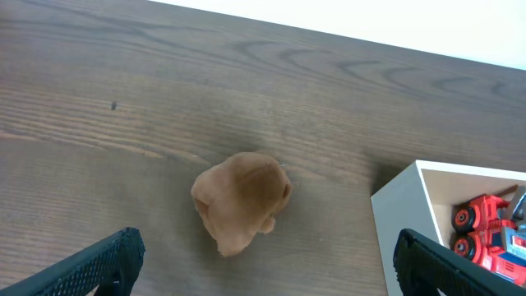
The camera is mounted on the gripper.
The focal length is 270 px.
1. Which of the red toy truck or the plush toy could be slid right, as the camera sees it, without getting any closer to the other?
The red toy truck
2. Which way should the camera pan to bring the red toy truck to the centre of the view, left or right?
Right
